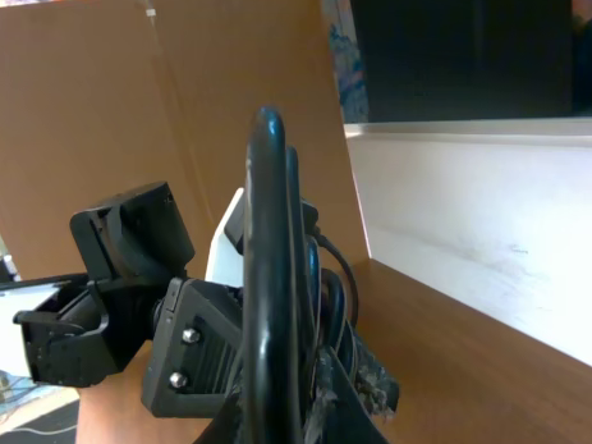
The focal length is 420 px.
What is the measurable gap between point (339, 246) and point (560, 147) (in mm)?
673

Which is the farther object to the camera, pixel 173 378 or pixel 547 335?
pixel 547 335

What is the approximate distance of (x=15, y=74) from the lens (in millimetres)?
796

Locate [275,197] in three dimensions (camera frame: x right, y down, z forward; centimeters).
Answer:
(-0.3, -0.4, 7.2)

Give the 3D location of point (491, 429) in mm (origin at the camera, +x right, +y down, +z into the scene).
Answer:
(283, 300, 594)

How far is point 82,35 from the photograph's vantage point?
2.702ft

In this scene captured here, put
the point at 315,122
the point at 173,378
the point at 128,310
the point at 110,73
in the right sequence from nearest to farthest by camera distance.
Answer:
the point at 173,378 < the point at 128,310 < the point at 110,73 < the point at 315,122

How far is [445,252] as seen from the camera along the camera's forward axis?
0.91 m

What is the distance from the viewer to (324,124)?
1.09 m

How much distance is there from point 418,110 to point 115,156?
2.685 feet

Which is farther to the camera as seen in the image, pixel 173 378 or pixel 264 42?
pixel 264 42

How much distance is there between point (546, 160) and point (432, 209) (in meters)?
0.30

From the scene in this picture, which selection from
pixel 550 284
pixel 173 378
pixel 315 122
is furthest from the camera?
pixel 315 122

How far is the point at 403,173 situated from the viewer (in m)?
0.95

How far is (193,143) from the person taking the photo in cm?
95.6

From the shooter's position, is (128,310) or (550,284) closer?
(128,310)

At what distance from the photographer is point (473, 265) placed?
836 millimetres

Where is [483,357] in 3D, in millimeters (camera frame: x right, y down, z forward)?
(335, 241, 733)

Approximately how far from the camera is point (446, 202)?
2.789ft

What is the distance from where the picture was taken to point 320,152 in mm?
1100

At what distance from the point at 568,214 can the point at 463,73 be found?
75.8 centimetres

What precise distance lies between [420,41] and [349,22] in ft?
0.74

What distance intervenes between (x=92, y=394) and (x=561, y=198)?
0.99 metres
